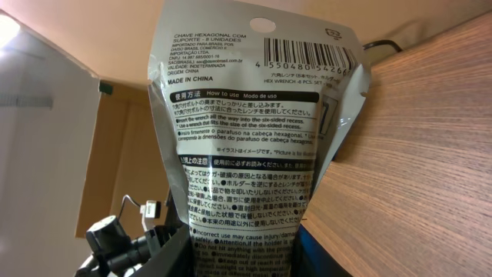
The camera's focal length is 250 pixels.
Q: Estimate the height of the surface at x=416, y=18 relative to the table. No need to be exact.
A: 2 cm
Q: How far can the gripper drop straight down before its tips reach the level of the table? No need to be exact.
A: 16 cm
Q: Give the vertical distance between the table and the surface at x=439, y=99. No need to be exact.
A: 0 cm
